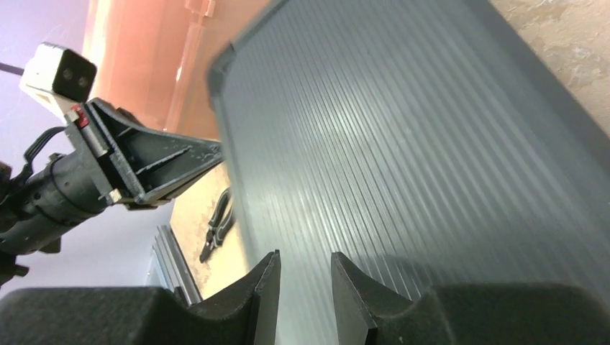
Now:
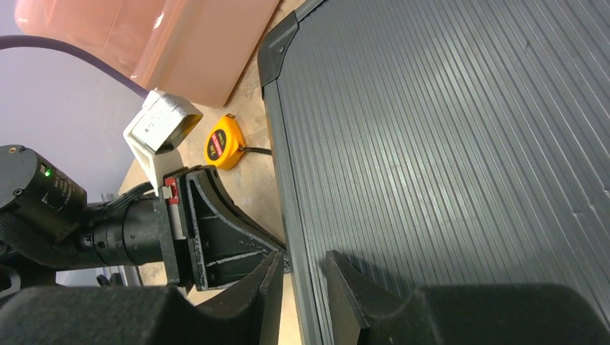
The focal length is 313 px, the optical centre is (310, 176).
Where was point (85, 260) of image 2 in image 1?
moved
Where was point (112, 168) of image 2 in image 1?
hidden
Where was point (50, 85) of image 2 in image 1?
hidden
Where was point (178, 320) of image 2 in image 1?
on the gripper
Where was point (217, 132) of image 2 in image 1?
hidden
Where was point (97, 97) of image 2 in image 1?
hidden
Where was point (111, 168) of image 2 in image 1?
hidden
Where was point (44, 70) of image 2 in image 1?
hidden
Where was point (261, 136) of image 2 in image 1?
hidden
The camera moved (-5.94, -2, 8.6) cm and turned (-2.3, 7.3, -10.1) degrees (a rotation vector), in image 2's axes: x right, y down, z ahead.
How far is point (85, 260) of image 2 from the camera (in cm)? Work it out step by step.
Match in image 1: it moved, so can't triangulate
Estimated depth ≈ 25.1 cm
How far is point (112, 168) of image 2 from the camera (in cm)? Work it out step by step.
Match in image 1: hidden, so can't triangulate
Estimated depth ≈ 61.9 cm
